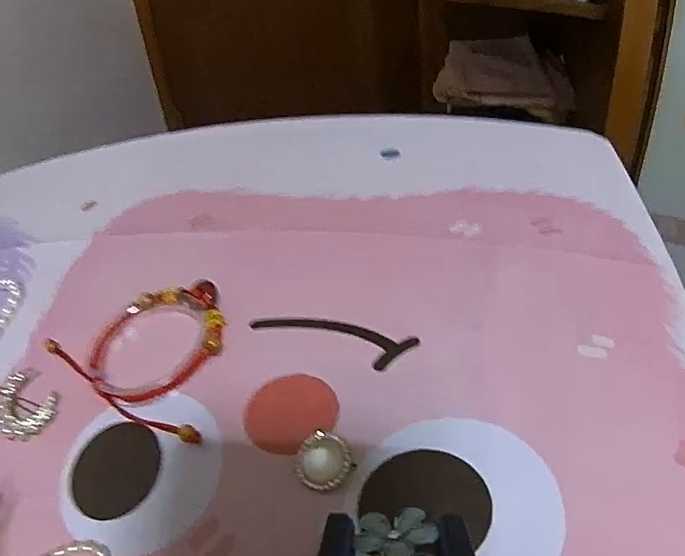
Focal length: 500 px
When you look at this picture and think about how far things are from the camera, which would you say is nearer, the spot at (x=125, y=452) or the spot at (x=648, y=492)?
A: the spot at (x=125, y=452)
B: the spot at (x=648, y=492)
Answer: B: the spot at (x=648, y=492)
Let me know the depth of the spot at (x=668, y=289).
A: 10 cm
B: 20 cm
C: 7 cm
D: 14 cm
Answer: B: 20 cm
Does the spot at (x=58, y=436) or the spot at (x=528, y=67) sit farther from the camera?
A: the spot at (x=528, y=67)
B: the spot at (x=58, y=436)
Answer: A: the spot at (x=528, y=67)
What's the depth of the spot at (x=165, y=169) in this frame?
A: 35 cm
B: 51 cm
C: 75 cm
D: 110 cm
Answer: A: 35 cm
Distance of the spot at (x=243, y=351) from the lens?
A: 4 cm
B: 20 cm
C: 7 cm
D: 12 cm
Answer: B: 20 cm
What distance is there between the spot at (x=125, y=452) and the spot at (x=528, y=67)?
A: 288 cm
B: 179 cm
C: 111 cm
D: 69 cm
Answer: C: 111 cm
